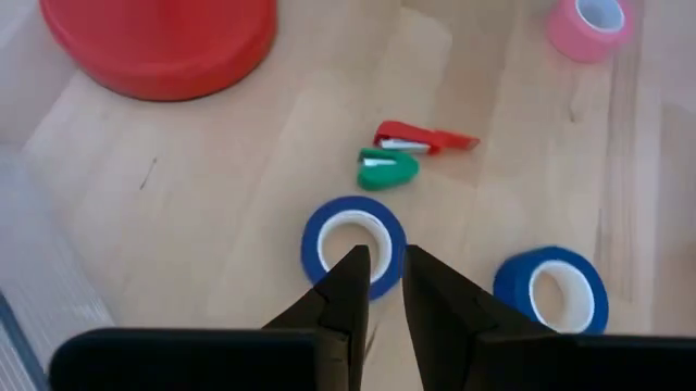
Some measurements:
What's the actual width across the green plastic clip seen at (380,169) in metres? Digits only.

0.025

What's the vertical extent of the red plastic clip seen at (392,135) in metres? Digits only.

0.017

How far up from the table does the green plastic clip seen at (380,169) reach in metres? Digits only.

0.016

